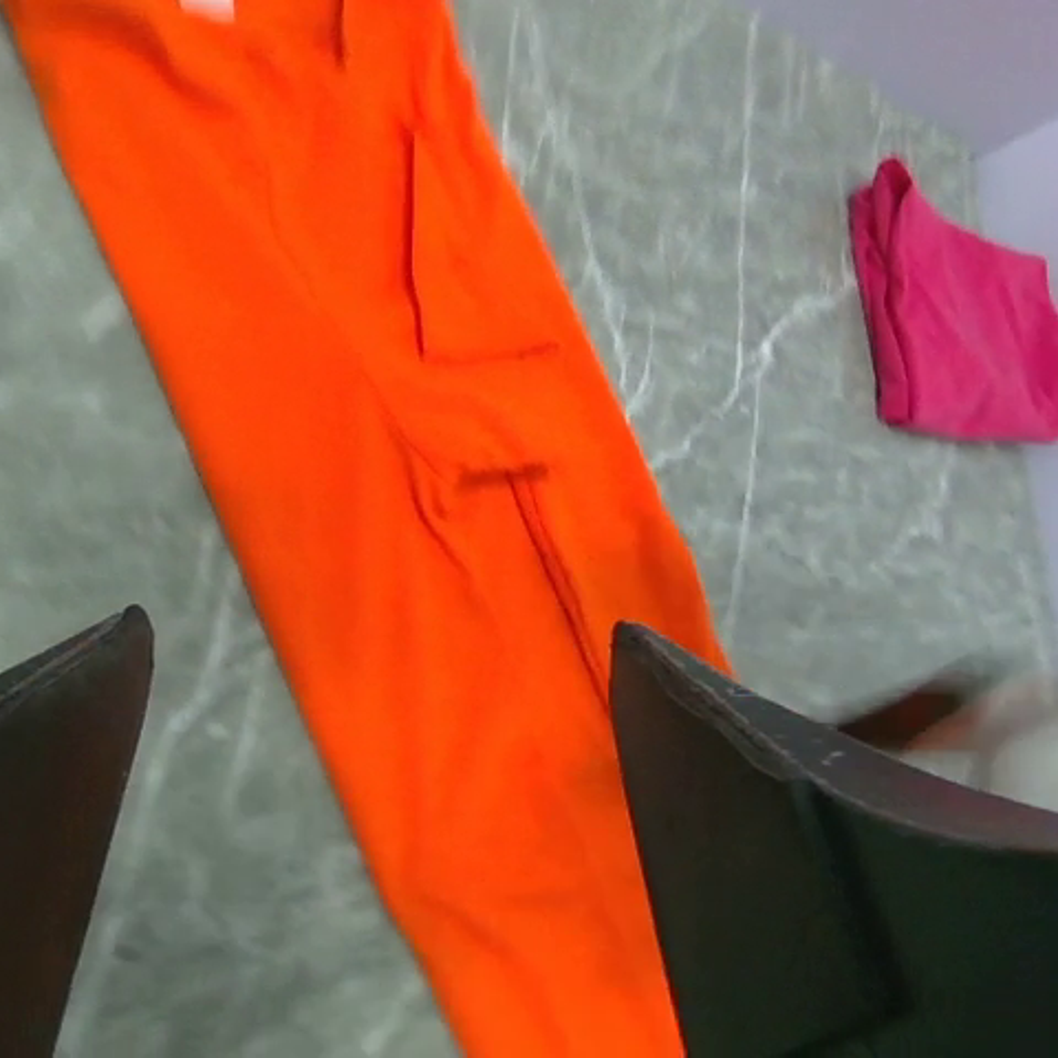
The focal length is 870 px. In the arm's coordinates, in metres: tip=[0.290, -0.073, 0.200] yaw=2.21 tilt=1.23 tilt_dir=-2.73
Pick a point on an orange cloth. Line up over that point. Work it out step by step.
Orange cloth: at (411, 441)
Where the gripper would land: (113, 707)
Offset right in the picture ≈ 0.107 m
Offset up in the picture ≈ 0.116 m
Picture right, in the arm's axes = (cos(yaw), sin(yaw)) = (cos(2.21), sin(2.21)) = (-0.597, 0.803)
Picture up, in the arm's axes = (-sin(yaw), cos(yaw)) = (-0.803, -0.597)
Move = offset right × picture right + offset up × picture up = 0.107 × (-0.597, 0.803) + 0.116 × (-0.803, -0.597) = (-0.157, 0.017) m
Target = tip + move = (0.290, -0.073) + (-0.157, 0.017) = (0.133, -0.056) m
Distance to move = √((-0.157)² + 0.017²) = 0.158 m
Lined up already (within 0.02 m)? 0.158 ≥ 0.02, so no
